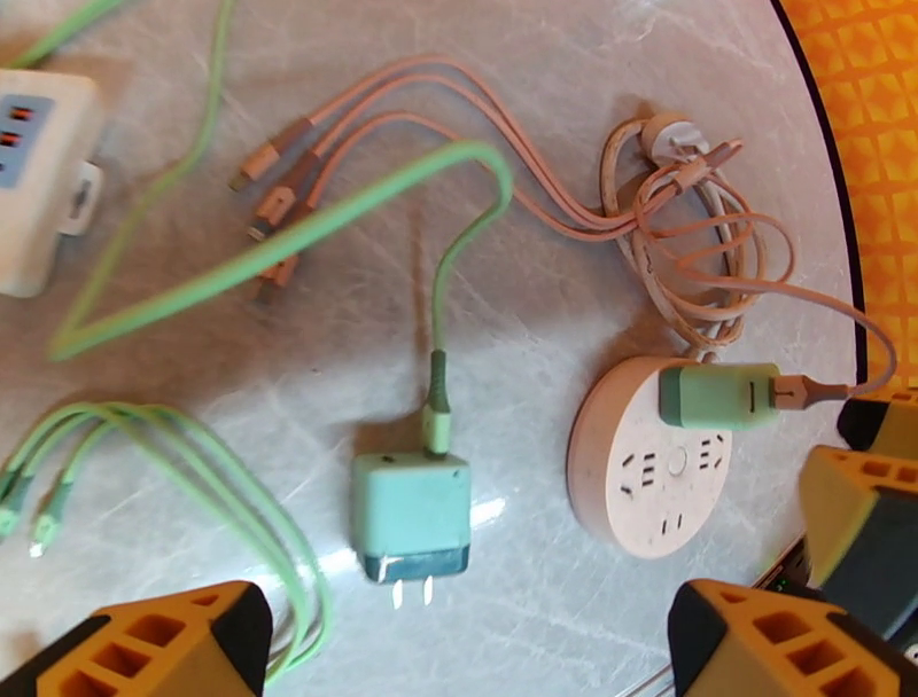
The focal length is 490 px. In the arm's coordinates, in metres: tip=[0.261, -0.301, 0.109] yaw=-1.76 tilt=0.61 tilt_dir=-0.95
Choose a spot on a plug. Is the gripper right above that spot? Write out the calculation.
Plug: pixel (412, 496)
Going straight down, the gripper lands at: (370, 501)
Error right in the image: about 0.014 m
Error up in the image: about 0.001 m
Image right, in the arm's axes = (cos(yaw), sin(yaw)) = (cos(-1.76), sin(-1.76)) = (-0.188, -0.982)
Image up, in the arm's axes = (-sin(yaw), cos(yaw)) = (0.982, -0.188)
Move = error right * image right + error up * image up = 0.014 * (-0.188, -0.982) + 0.001 * (0.982, -0.188) = (-0.002, -0.014) m
Goal = tip + move = (0.261, -0.301) + (-0.002, -0.014) = (0.259, -0.315) m
Distance to move = sqrt((-0.002)^2 + (-0.014)^2) = 0.014 m
Lined up (within 0.02 m)? 0.014 < 0.02, so yes
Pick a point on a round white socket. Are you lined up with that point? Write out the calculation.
Round white socket: pixel (645, 477)
Going straight down, the gripper lands at: (370, 501)
Error right in the image: about 0.124 m
Error up in the image: about -0.007 m, ignoring height (the point only appears above the landing spot because of the viewpoint)
Image right, in the arm's axes = (cos(yaw), sin(yaw)) = (cos(-1.76), sin(-1.76)) = (-0.188, -0.982)
Image up, in the arm's axes = (-sin(yaw), cos(yaw)) = (0.982, -0.188)
Move = error right * image right + error up * image up = 0.124 * (-0.188, -0.982) + (-0.007) * (0.982, -0.188) = (-0.030, -0.120) m
Goal = tip + move = (0.261, -0.301) + (-0.030, -0.120) = (0.231, -0.421) m
Distance to move = sqrt((-0.030)^2 + (-0.120)^2) = 0.124 m
Lined up (within 0.02 m)? 0.124 >= 0.02, so no
